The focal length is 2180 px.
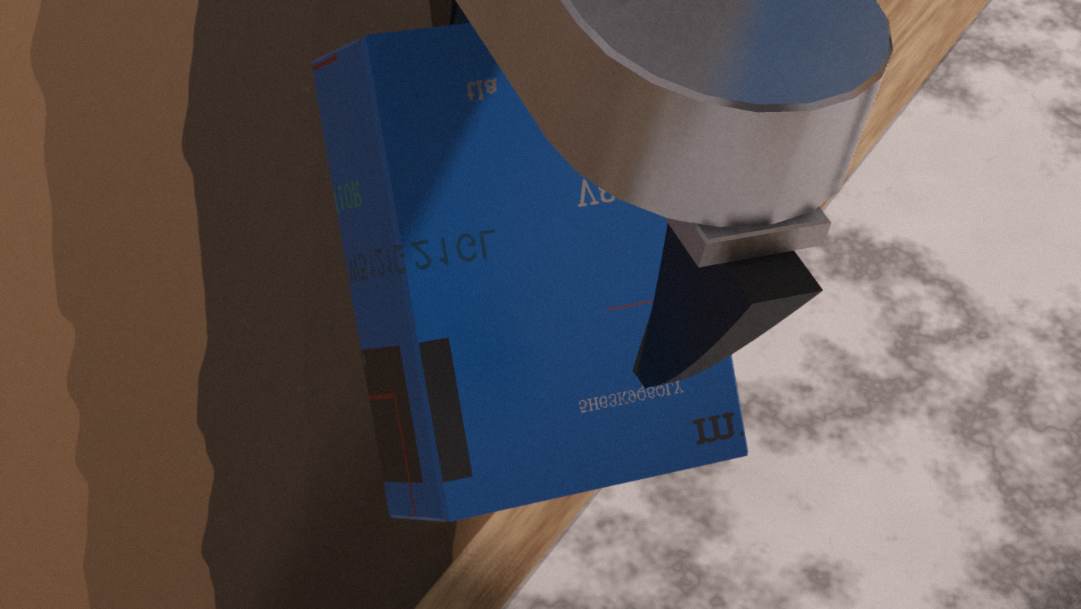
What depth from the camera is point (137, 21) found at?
102.2 centimetres

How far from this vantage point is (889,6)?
2.399 m

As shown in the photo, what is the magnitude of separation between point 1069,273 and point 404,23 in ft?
1.904

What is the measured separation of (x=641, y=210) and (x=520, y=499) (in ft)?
0.201

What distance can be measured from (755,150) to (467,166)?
0.087m

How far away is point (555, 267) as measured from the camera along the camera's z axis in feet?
1.362

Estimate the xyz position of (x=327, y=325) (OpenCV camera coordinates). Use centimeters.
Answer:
(-13.5, 1.3, 137.5)

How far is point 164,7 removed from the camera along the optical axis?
40.82 inches

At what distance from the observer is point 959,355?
753 millimetres

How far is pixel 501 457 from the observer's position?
408mm

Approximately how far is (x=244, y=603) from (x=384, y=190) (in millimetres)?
1095

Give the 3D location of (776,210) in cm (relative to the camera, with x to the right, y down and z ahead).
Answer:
(3.7, -1.5, 34.6)

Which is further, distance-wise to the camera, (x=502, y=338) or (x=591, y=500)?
(x=591, y=500)

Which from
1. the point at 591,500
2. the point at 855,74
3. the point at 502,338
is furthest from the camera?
the point at 591,500

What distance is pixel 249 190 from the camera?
3.930 ft

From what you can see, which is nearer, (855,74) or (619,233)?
(855,74)

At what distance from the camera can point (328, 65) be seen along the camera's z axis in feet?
1.374

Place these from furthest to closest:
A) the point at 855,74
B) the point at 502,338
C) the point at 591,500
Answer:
the point at 591,500 → the point at 502,338 → the point at 855,74

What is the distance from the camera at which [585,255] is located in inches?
16.46

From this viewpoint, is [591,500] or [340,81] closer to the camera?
[340,81]

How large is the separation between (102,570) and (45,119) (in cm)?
35.2

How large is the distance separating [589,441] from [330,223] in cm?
90.7

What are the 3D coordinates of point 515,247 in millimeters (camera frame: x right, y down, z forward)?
(-5, -11, 412)
